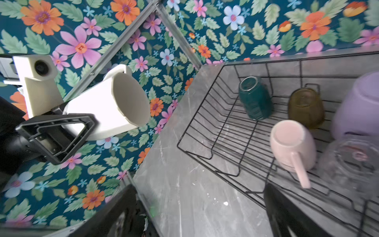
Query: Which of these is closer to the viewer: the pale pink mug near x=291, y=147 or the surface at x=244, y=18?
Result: the pale pink mug near x=291, y=147
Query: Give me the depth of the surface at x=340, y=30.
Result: about 38.5 cm
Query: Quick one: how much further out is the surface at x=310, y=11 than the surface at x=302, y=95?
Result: about 9.8 cm
